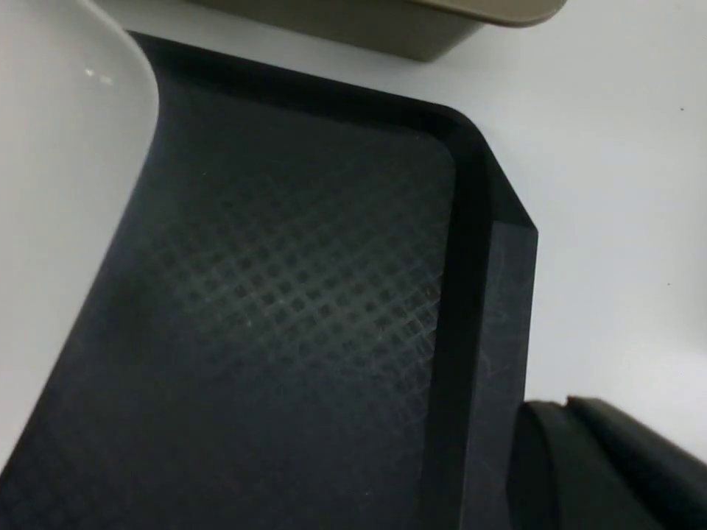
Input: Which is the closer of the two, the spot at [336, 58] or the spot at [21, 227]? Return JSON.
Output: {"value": "spot at [21, 227]"}
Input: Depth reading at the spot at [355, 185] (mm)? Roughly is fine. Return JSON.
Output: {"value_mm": 367}
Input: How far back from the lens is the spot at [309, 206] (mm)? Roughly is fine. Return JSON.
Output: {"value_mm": 358}
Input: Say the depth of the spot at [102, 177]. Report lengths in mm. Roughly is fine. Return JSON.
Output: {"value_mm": 334}
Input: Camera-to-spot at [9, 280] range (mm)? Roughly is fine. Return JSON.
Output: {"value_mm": 312}
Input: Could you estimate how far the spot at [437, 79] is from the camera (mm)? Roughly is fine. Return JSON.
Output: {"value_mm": 399}
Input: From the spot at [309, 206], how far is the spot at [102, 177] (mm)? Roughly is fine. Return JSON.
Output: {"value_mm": 107}
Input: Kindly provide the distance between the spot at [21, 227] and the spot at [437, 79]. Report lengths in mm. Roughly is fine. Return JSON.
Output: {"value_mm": 242}
